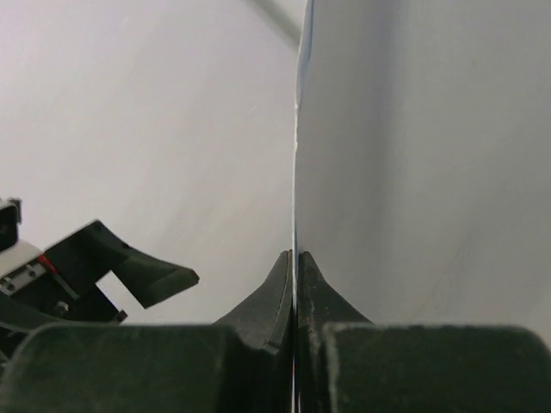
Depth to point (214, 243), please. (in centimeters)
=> Estimated at 93.3cm.
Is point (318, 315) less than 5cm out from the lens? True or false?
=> False
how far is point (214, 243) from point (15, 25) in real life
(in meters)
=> Approximately 0.569m.
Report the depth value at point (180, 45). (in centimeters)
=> It's about 79.1cm away.
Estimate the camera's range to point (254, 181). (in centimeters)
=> About 93.8cm from the camera.
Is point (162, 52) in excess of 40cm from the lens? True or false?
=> True
